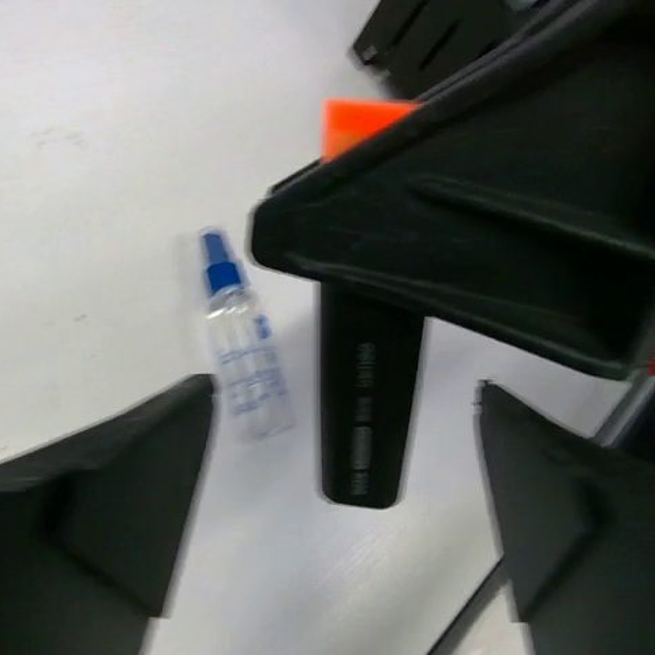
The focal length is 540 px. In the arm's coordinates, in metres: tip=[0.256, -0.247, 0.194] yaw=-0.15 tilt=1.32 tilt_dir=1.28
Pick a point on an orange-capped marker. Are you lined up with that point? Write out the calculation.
Orange-capped marker: pixel (367, 410)
Where the gripper would land if it went straight down: (342, 392)
Gap right in the picture ≈ 0.000 m
Gap up in the picture ≈ -0.008 m
Picture right, in the arm's axes = (cos(yaw), sin(yaw)) = (cos(-0.15), sin(-0.15)) = (0.989, -0.149)
Picture up, in the arm's axes = (-sin(yaw), cos(yaw)) = (0.149, 0.989)
Move = gap right * picture right + gap up * picture up = 0.000 * (0.989, -0.149) + (-0.008) * (0.149, 0.989) = (-0.001, -0.008) m
Target = tip + move = (0.256, -0.247) + (-0.001, -0.008) = (0.255, -0.255) m
Length of the move = sqrt((-0.001)^2 + (-0.008)^2) = 0.008 m
Lined up (within 0.02 m)? 0.008 < 0.02, so yes
